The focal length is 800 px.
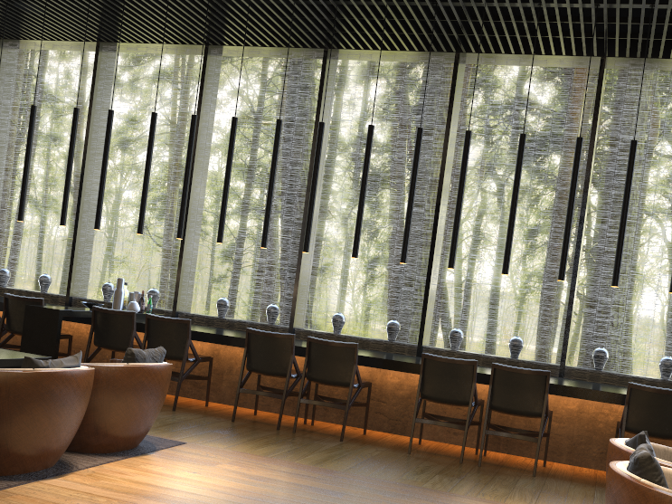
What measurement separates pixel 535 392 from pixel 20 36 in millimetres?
7960

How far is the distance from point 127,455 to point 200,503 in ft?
3.62

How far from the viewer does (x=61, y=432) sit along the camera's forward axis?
436cm

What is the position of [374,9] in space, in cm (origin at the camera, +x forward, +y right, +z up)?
(793, 38, 232)

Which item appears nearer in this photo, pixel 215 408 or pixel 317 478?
pixel 317 478

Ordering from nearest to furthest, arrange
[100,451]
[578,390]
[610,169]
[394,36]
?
1. [100,451]
2. [578,390]
3. [610,169]
4. [394,36]

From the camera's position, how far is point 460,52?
8649 mm

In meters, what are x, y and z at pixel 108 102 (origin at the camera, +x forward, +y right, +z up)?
(10.43, -2.87, 1.87)

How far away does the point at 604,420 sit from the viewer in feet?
21.9

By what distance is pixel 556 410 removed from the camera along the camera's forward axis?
6817 mm

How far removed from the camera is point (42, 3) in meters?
9.03

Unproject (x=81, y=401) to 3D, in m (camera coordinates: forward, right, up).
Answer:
(4.44, -1.41, -0.83)

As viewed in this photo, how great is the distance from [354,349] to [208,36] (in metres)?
4.48

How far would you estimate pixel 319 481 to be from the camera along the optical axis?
16.3 feet

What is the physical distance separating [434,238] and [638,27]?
2859 mm

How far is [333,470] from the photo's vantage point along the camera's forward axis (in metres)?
5.39

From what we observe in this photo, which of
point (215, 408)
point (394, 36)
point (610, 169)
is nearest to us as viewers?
point (215, 408)

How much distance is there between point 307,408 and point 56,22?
18.5ft

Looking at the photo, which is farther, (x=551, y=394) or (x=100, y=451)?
(x=551, y=394)

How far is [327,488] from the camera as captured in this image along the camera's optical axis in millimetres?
4837

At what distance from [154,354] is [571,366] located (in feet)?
14.9

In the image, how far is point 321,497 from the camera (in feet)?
15.1

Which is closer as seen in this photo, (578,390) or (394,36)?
(578,390)
